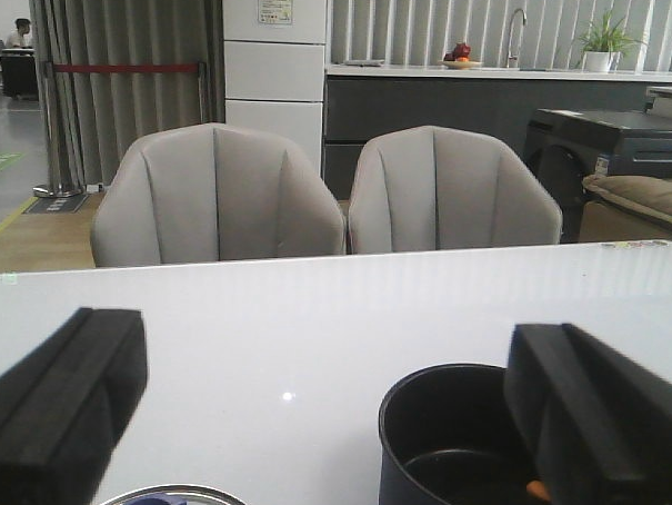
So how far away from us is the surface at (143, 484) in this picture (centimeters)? 46 cm
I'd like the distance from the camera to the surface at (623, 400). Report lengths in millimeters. 79 mm
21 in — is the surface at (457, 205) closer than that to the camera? no
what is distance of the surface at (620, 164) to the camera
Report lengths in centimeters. 200 cm
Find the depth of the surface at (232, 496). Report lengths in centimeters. 43 cm
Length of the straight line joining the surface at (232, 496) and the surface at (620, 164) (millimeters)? 1994 mm
